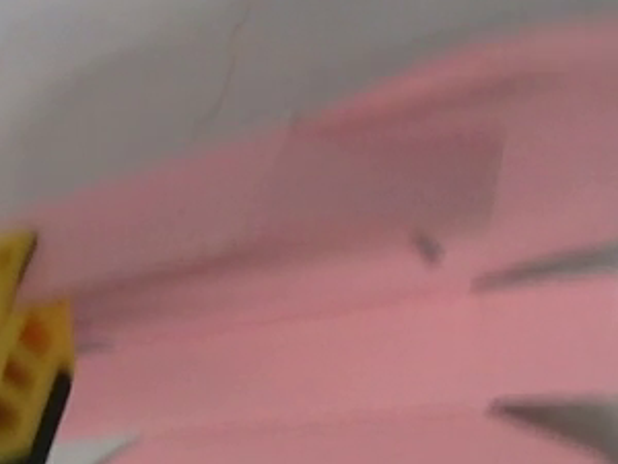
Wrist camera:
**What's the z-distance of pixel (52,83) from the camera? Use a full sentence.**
In this image, the depth of pixel (52,83) is roughly 14.0 inches.

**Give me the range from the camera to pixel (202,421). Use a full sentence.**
In camera coordinates, pixel (202,421) has a depth of 12.5 inches.

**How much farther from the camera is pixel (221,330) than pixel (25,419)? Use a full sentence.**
The offset in depth of pixel (221,330) relative to pixel (25,419) is 5.0 inches.

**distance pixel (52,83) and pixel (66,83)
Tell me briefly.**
Straight-line distance, pixel (52,83) to pixel (66,83): 0.3 inches.

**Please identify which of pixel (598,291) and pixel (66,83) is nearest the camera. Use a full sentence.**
Pixel (598,291) and pixel (66,83) differ in depth, and the closer of them is pixel (598,291).

